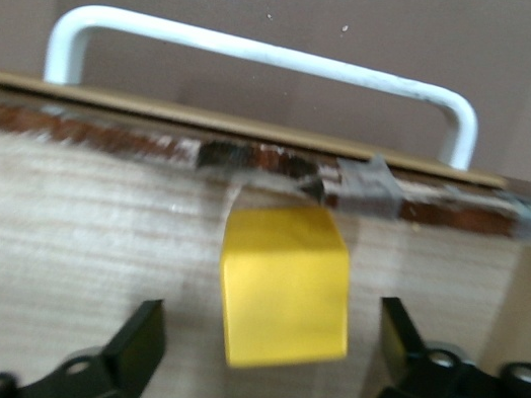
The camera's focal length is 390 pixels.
> How far is the white handle from where the picture was taken? Report lengths in cm. Answer in JSON.
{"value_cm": 13.3}
> How wide is the yellow block from the gripper's point of view? Report lengths in cm. Answer in JSON.
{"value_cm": 4.1}
> Estimate the distance from the camera to the yellow block. Report lengths in cm. Answer in JSON.
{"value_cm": 12.7}
